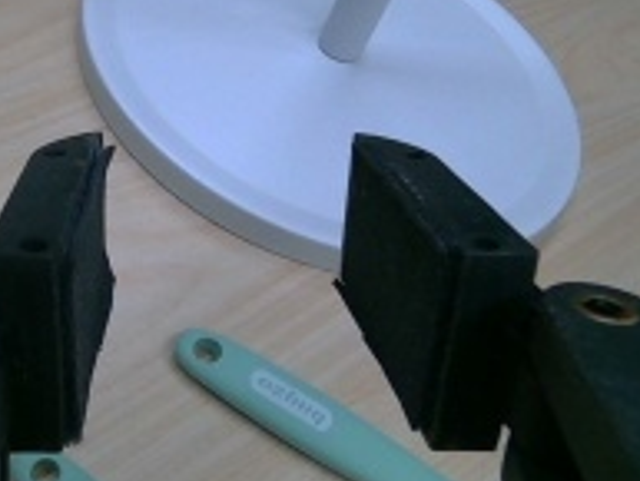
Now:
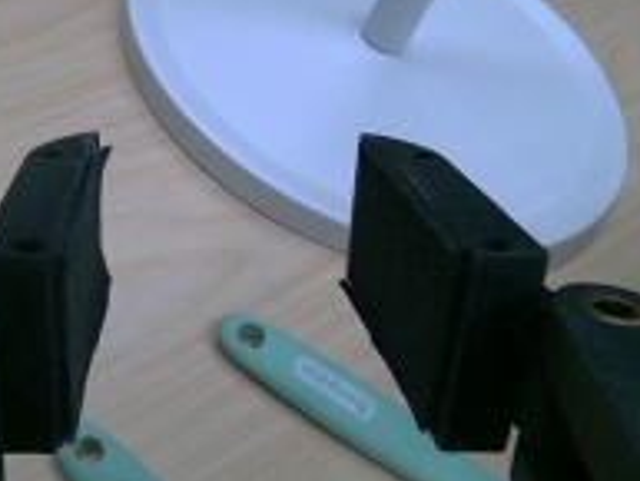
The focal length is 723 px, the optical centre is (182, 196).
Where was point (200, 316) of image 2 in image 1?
[158, 332]
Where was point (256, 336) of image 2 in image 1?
[213, 350]
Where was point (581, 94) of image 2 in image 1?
[536, 95]
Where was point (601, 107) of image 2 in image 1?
[556, 108]
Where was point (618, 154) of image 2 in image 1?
[572, 154]
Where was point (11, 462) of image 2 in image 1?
out of view
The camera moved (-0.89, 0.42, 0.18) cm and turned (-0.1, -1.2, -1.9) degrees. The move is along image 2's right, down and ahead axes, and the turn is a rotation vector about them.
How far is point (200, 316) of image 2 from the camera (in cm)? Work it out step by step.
In image 1: (158, 332)
Lens distortion: small
With the camera's turn undone = (158, 332) rotated by (0.1, 1.2, 1.9) degrees = (169, 330)
Disparity in x = 169 − 200 = -31 px
Pixels from centre = 169 − 182 = -13 px
Depth = (focal length × move right − pixels from centre × move ahead) / disparity = (723 × (-0.89) − (-13) × 0.18) / (-31) = (-643.47 − (-2.34)) / (-31) = -641.13 / (-31) = 20.7 cm
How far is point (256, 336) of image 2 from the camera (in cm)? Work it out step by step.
In image 1: (213, 350)
Lens distortion: small
With the camera's turn undone = (213, 350) rotated by (0.1, 1.2, 1.9) degrees = (223, 350)
Disparity in x = 223 − 256 = -33 px
Pixels from centre = 223 − 182 = 41 px
Depth = (focal length × move right − pixels from centre × move ahead) / disparity = (723 × (-0.89) − 41 × 0.18) / (-33) = (-643.47 − 7.38) / (-33) = -650.85 / (-33) = 19.7 cm
